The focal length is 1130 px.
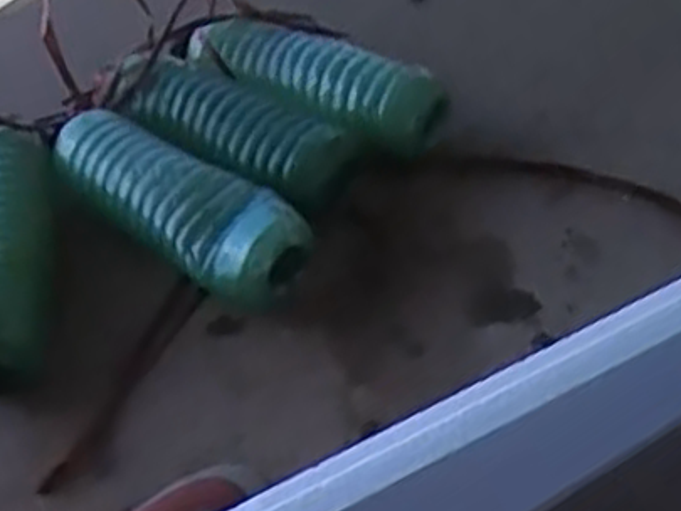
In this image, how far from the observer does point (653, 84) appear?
37.27 inches

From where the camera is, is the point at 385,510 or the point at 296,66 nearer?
the point at 385,510

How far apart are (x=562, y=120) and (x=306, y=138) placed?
0.24 metres

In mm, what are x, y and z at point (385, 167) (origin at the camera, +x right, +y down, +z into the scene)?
(36, -70, 901)

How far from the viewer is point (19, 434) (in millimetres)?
765

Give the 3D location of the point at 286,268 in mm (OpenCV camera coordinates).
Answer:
(-37, 9, 775)

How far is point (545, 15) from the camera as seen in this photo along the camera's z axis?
3.298ft

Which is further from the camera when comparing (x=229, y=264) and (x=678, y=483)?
(x=229, y=264)

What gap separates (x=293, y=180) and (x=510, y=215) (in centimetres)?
16.3

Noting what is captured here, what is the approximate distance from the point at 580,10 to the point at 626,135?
15.4cm

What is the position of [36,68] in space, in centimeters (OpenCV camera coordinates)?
(-29.0, -17.9, 108.8)

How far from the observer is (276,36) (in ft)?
2.99

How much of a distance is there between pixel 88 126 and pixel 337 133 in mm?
187

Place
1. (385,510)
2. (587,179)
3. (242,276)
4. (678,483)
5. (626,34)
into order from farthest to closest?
(626,34) → (587,179) → (242,276) → (678,483) → (385,510)

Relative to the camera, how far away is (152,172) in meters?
0.81

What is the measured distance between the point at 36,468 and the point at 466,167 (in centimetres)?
39.2

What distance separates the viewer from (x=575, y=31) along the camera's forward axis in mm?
996

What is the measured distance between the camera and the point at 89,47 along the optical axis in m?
1.06

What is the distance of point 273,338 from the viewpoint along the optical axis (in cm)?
78.1

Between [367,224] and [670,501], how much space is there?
0.46 m

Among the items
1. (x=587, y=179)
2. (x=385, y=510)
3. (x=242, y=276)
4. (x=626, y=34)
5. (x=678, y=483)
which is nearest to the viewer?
(x=385, y=510)

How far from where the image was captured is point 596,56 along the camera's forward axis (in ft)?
3.20

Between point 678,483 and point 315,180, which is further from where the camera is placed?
point 315,180
